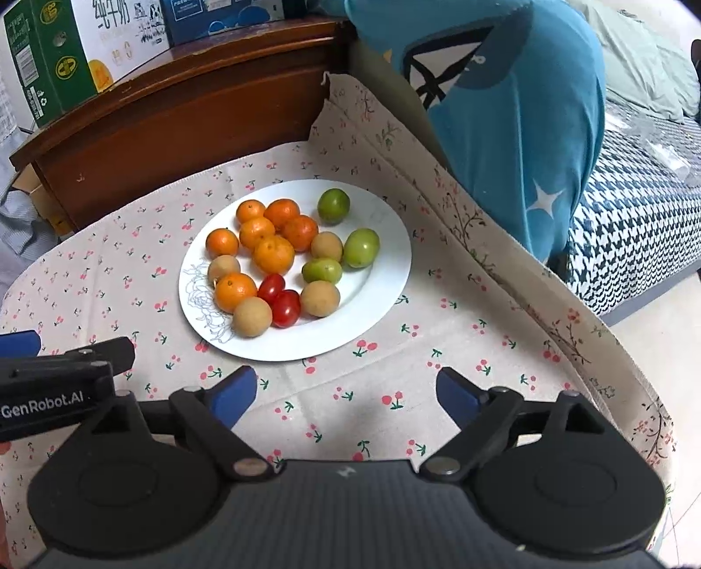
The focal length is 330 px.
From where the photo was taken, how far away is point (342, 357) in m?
0.229

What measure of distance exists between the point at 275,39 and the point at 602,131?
33.7 centimetres

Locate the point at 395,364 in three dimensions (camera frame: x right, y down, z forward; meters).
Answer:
(0.035, 0.048, 0.222)

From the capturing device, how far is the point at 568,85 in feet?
0.361

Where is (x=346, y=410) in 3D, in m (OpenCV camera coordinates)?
(0.000, 0.076, 0.206)

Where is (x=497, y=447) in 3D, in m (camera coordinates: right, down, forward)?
(0.037, 0.037, 0.067)

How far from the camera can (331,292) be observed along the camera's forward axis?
234 mm

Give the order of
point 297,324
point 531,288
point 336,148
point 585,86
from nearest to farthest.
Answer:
point 585,86 → point 531,288 → point 297,324 → point 336,148

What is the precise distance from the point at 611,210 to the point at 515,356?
0.199 meters

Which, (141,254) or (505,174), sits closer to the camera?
(505,174)

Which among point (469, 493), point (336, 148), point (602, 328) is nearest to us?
point (469, 493)

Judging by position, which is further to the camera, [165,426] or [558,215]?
[558,215]

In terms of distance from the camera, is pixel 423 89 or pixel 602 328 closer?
pixel 602 328

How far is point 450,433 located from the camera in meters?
0.190

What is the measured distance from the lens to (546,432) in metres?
0.062

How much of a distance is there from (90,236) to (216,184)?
0.658 feet

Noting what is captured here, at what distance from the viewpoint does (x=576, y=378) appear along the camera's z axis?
7.39 inches

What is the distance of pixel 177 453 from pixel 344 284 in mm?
216

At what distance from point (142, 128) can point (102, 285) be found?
0.204 m

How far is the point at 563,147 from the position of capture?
0.136m

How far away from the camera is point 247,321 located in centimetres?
21.9

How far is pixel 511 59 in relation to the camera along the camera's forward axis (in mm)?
120

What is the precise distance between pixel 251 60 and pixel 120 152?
209 millimetres
